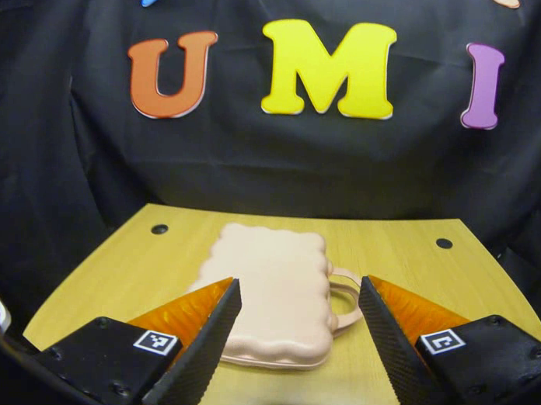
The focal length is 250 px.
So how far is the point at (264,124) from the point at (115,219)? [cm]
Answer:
69.4 cm
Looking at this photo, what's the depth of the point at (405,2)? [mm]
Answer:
363 mm
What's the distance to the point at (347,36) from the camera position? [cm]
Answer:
45.1 cm
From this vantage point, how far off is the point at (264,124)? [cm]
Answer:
60.1 cm
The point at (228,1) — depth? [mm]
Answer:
450 mm
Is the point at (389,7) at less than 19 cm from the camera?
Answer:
no
